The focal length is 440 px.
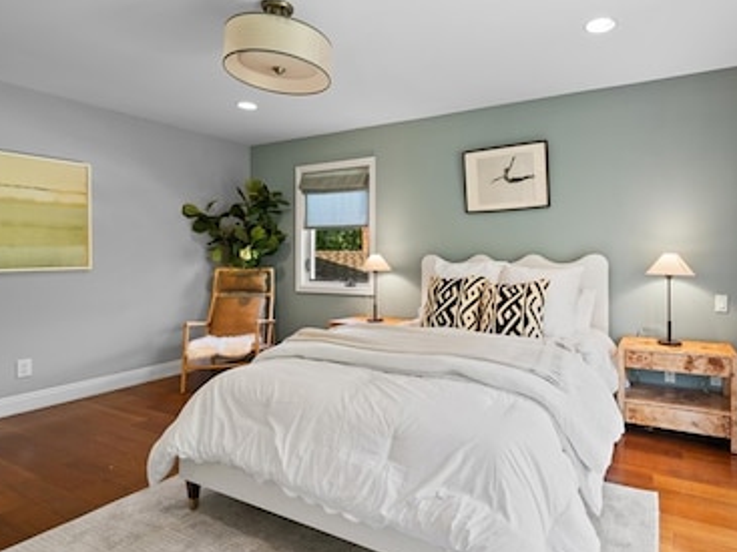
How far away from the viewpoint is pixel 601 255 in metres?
2.98

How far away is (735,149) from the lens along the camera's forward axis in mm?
2422

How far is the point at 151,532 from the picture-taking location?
215 cm

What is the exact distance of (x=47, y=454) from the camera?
309cm

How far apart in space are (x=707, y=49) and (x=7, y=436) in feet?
16.5

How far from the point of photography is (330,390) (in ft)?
6.03

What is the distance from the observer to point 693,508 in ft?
6.01

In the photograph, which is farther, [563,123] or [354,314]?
[354,314]

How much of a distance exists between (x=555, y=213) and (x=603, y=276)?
61 cm

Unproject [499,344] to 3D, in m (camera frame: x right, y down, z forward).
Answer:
(0.68, 0.34, 2.15)

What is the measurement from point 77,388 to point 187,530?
2535mm

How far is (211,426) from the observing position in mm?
2060

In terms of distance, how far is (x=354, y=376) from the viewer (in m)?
1.92

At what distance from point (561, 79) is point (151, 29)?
252 cm

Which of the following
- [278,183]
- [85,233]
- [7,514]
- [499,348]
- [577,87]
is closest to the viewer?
[499,348]

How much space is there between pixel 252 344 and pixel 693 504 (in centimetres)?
347

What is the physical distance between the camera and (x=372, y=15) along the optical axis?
7.34 ft

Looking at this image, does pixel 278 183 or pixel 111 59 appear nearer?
pixel 111 59

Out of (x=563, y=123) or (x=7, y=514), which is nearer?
(x=7, y=514)

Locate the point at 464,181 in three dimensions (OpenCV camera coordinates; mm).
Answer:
(870, -821, 3653)

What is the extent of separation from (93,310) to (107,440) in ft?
4.61

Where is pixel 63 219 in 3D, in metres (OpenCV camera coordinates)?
(-2.30, -0.47, 4.00)

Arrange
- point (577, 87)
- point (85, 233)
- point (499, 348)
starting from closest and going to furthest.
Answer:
point (499, 348) < point (577, 87) < point (85, 233)
